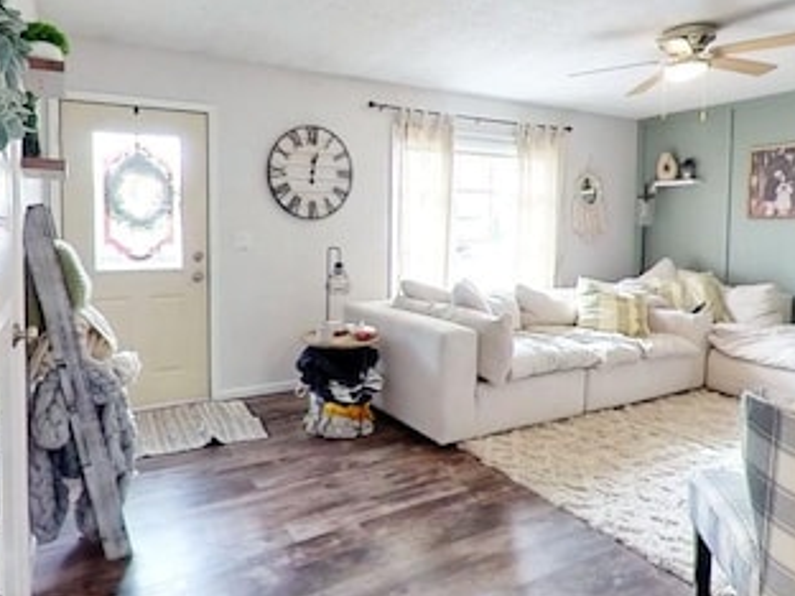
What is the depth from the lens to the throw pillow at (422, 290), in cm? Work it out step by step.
Edge pixels: (399, 286), (451, 297)
Actual size across the line of sight ≈ 34.8 cm
Size in the image = √((451 - 399)² + (297 - 286)²) = 53 px
Focal length ≈ 570 px
Depth = focal length × actual size / size in the image = 570 × 34.8 / 53 = 374.3 cm
